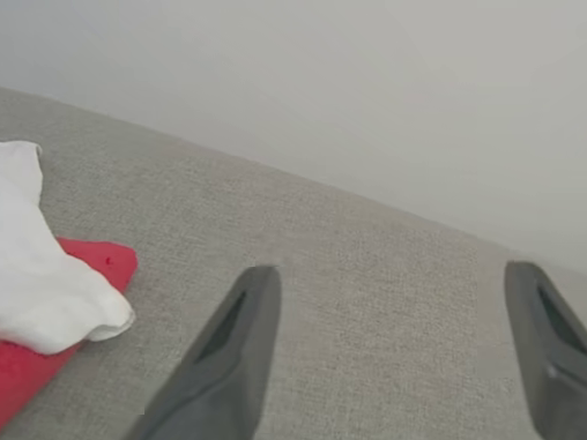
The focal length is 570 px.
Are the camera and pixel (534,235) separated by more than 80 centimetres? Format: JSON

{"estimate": false}

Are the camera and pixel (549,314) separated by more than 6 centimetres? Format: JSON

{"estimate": true}

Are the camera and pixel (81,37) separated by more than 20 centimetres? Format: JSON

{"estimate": true}

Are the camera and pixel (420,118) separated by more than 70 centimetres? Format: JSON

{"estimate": false}

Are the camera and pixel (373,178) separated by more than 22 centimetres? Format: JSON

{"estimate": true}

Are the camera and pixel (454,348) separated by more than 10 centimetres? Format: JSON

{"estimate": true}

